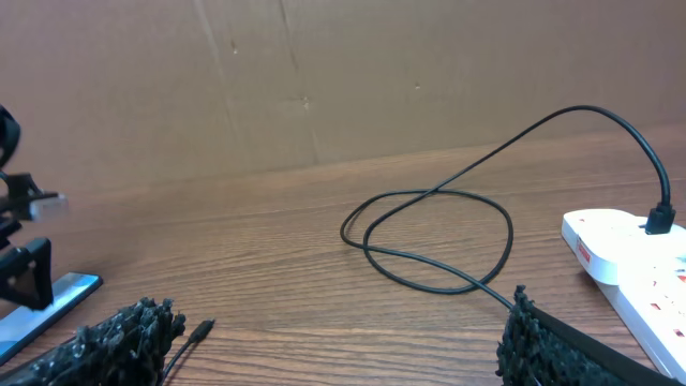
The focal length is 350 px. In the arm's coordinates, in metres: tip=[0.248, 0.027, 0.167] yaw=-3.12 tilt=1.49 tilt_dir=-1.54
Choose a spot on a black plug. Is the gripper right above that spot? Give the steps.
Black plug: pixel (660, 218)
Spot straight below the gripper: below the image
Offset right in the image ~ 0.229 m
Offset up in the image ~ 0.159 m
Image right, in the arm's axes = (cos(yaw), sin(yaw)) = (cos(-3.12), sin(-3.12)) = (-1.000, -0.022)
Image up, in the arm's axes = (-sin(yaw), cos(yaw)) = (0.022, -1.000)
Move = offset right * image right + offset up * image up = 0.229 * (-1.000, -0.022) + 0.159 * (0.022, -1.000) = (-0.226, -0.164) m
Target = tip + move = (0.248, 0.027) + (-0.226, -0.164) = (0.022, -0.137) m
Length of the move = sqrt((-0.226)**2 + (-0.164)**2) = 0.279 m
Lined up (within 0.02 m)? 0.279 >= 0.02, so no
